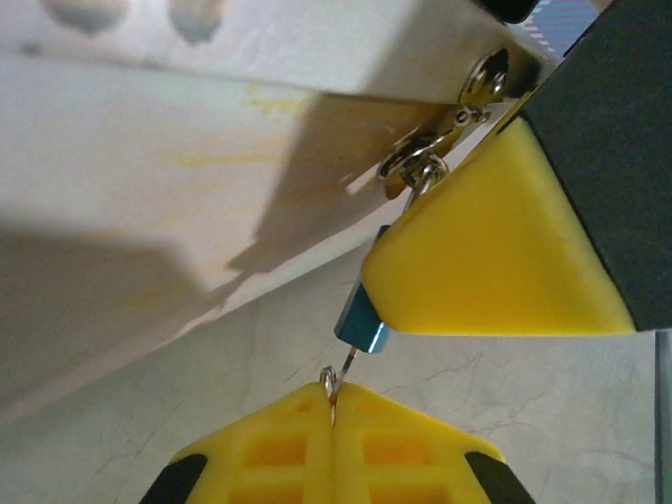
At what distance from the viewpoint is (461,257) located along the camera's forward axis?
0.07m

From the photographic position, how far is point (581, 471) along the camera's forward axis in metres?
0.24

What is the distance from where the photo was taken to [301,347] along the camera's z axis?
15.9 cm

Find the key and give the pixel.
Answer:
(338, 376)

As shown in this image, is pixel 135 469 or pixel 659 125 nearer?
pixel 659 125

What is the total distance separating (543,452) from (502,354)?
5.5cm

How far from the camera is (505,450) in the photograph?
8.08 inches

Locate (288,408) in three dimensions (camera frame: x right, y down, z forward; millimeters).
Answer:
(-8, 30, 79)

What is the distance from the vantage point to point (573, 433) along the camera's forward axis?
0.25m

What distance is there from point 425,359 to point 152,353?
12.8cm

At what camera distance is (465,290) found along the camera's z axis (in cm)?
6.8

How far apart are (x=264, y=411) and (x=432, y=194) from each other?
0.165 feet

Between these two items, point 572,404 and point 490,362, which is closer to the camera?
point 490,362

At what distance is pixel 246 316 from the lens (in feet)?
0.49

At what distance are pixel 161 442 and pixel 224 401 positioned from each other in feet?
0.07

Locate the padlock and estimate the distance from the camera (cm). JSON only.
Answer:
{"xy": [362, 323], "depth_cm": 8.1}

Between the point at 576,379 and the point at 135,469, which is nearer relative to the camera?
the point at 135,469

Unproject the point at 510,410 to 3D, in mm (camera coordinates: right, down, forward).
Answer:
(99, 86, 225)

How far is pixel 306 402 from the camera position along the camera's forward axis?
0.08m
